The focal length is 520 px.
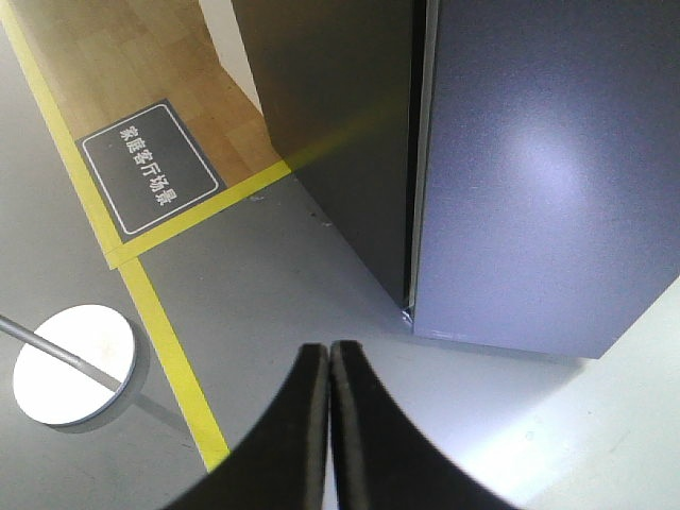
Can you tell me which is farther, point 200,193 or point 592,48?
point 200,193

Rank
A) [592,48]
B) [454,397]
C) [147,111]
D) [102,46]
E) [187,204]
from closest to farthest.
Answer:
[592,48] < [454,397] < [187,204] < [147,111] < [102,46]

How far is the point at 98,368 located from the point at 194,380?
0.217 metres

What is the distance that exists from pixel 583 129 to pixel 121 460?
1.039m

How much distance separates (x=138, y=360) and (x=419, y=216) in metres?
0.775

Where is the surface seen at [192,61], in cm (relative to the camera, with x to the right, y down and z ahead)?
(-43.7, -56.4, 175.0)

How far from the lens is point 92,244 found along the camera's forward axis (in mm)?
1396

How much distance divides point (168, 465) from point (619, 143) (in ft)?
3.224

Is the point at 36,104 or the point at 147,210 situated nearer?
the point at 147,210

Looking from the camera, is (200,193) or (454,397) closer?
(454,397)

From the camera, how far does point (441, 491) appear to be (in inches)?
2.34

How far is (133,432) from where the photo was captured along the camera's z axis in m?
1.110

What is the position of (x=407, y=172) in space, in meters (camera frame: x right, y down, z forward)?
(0.115, -0.082, 0.733)

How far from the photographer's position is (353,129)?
83.4 centimetres

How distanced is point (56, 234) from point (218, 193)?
0.448m

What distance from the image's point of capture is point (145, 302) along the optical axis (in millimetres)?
1280

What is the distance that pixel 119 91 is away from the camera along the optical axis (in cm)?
171.8

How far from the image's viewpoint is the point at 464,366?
108.1 cm

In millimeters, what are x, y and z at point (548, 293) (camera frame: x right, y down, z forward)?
(358, 100, 844)

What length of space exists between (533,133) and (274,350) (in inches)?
30.60

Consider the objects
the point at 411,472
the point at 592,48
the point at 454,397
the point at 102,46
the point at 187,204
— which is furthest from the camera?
the point at 102,46

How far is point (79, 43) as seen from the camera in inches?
74.66

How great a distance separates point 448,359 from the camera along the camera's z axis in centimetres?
109.3
